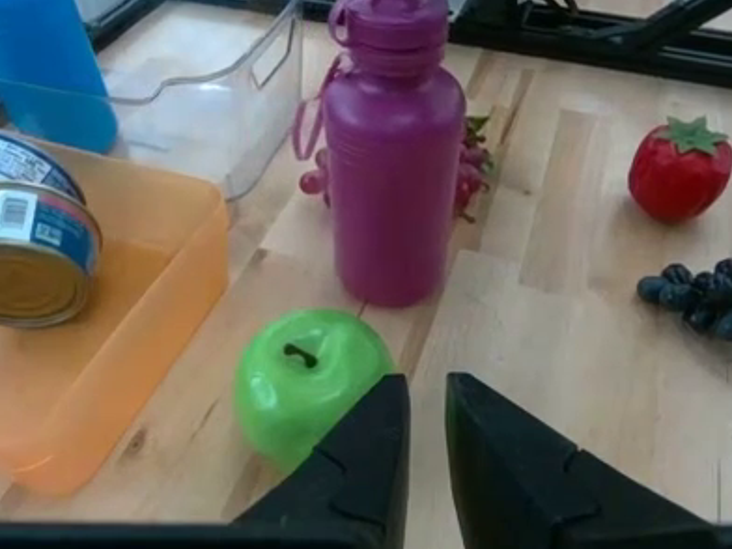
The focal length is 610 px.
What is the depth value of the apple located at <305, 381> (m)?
It's about 0.266 meters away.

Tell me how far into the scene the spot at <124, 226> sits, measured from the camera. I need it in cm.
The camera is 42.0 centimeters from the spot at <124, 226>.

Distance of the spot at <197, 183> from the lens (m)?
About 0.364 meters from the camera.

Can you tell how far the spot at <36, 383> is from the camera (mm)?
Around 348 millimeters.

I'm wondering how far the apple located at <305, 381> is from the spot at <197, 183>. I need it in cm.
My estimate is 15.9 centimeters.

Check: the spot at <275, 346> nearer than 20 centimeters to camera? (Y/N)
N

